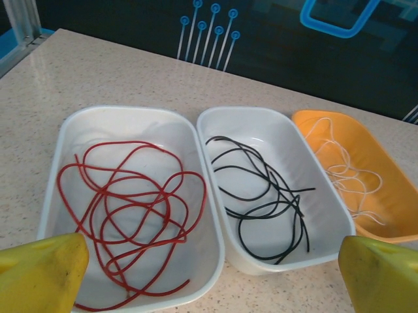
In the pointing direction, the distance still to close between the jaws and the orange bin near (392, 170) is 295 mm.
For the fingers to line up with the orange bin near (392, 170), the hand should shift 294 mm to the right.
